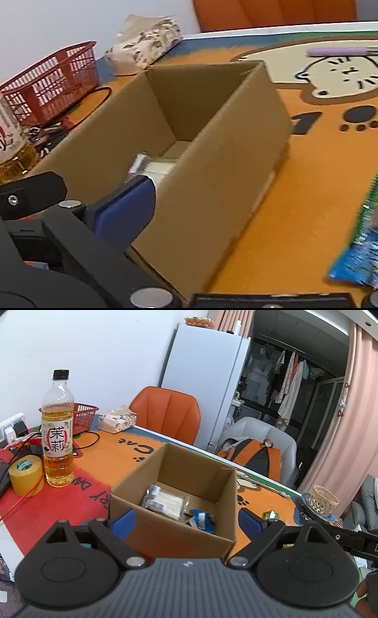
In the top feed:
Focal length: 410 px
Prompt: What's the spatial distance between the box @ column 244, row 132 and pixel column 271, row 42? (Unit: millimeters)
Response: 373mm

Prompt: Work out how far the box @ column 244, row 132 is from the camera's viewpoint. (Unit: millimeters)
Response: 316mm

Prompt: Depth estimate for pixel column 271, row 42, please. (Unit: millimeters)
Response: 638mm

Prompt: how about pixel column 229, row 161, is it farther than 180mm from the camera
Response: yes

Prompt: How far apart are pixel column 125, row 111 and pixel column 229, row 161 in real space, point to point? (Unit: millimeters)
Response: 161mm

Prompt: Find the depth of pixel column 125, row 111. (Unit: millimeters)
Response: 423mm

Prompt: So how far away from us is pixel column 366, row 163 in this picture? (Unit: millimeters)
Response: 335mm

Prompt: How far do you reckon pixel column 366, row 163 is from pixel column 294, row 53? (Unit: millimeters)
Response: 281mm

